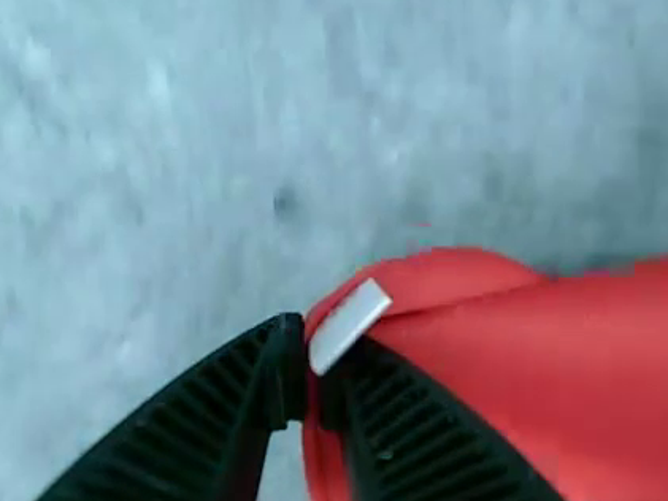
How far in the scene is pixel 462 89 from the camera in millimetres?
144

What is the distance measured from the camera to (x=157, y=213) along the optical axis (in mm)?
159

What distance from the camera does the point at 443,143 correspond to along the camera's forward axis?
15.0 cm

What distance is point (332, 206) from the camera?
158 mm

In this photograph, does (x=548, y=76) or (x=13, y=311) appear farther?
(x=13, y=311)

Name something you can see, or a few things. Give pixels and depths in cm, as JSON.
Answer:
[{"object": "small white tag", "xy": [349, 316], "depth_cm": 12.5}]

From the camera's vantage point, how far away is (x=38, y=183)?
0.509ft

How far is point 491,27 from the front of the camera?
0.138 meters

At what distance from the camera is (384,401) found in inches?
4.36

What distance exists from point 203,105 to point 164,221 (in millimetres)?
29

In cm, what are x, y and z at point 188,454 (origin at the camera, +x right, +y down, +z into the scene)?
(-1.9, 2.7, 9.6)

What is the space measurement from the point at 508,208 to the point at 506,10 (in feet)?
0.141

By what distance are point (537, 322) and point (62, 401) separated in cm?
12.0

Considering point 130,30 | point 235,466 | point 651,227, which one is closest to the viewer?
point 235,466

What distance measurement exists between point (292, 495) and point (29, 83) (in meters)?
0.129

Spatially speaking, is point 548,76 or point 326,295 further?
point 326,295

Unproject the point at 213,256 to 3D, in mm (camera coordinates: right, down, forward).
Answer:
(-27, 1, 164)

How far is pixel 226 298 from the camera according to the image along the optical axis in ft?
0.560
